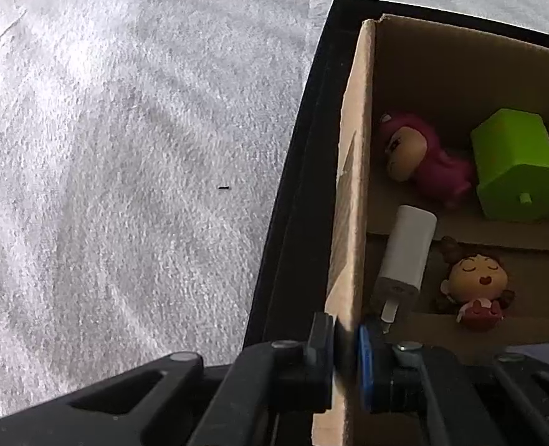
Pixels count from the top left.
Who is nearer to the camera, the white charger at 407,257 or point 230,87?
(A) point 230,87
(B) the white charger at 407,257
(B)
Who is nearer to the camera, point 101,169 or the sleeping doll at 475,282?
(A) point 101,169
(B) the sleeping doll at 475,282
(B)
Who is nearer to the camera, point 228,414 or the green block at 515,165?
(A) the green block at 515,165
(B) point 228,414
(B)
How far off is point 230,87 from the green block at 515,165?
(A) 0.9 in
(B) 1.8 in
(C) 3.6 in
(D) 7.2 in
(D)
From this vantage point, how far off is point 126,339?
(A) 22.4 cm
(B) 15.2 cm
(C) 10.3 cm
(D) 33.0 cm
(A)
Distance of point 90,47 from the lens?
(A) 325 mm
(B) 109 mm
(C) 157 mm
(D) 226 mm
(A)
